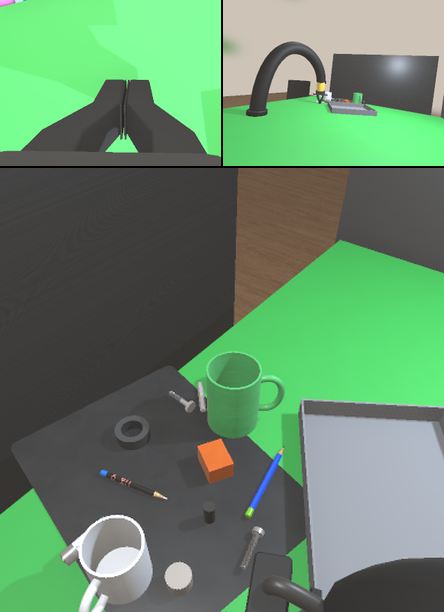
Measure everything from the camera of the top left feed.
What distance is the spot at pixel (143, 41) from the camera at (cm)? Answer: 15.7 centimeters
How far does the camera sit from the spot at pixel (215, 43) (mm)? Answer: 154 millimeters
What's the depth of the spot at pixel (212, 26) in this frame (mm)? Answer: 153 millimeters
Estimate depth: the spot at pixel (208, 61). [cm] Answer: 15.5 centimeters
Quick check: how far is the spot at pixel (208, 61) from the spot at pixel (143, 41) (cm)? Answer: 3.3 centimeters
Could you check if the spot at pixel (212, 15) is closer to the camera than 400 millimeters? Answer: yes
